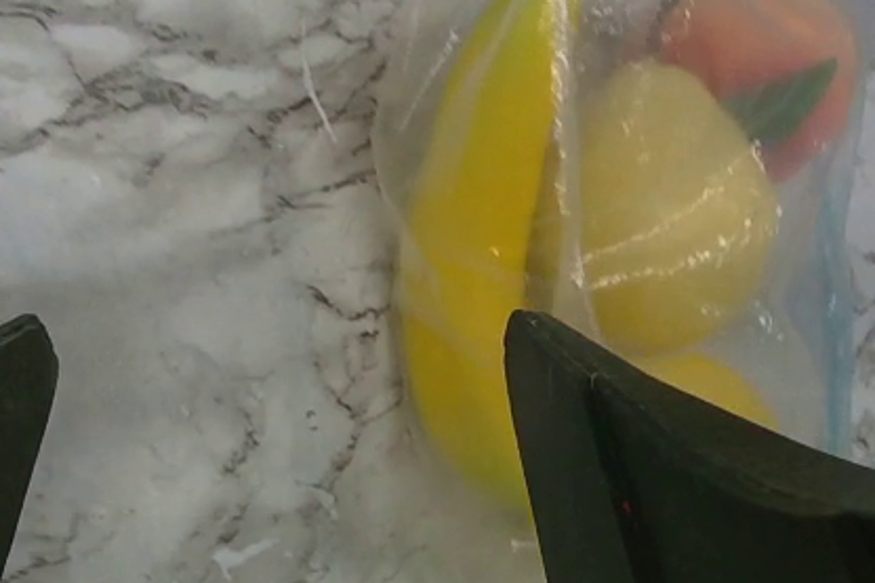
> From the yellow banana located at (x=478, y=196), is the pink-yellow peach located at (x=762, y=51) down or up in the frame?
up
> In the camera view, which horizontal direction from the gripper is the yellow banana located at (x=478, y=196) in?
right
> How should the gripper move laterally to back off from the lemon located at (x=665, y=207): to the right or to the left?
left
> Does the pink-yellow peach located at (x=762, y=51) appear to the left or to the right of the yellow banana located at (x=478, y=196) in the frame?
right
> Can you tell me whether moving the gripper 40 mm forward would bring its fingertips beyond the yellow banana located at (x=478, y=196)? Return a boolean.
False
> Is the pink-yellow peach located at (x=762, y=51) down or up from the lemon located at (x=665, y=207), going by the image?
up
